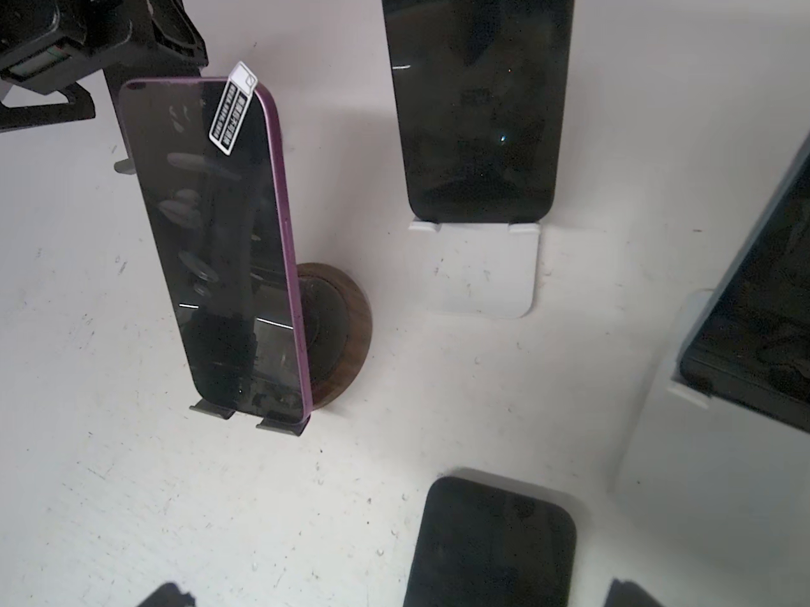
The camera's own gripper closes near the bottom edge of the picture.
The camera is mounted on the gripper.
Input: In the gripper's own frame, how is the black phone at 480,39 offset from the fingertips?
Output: Go 3.0 centimeters to the right, 11.8 centimeters up and 13.8 centimeters forward.
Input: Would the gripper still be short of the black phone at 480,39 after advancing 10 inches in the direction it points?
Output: no
